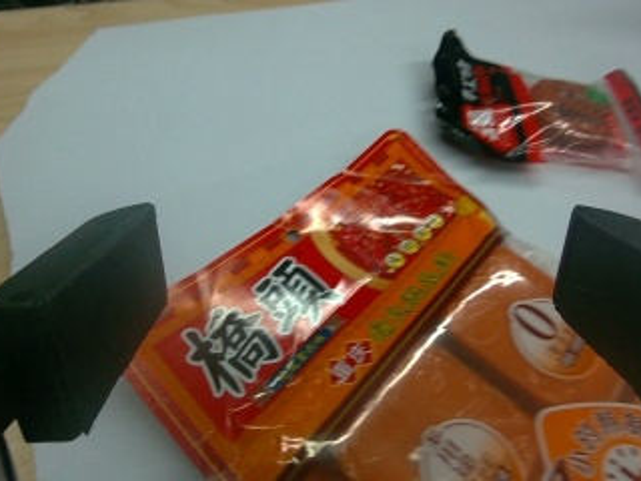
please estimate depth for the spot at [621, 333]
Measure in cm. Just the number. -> 7.4
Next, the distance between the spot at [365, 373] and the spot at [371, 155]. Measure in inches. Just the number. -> 4.9
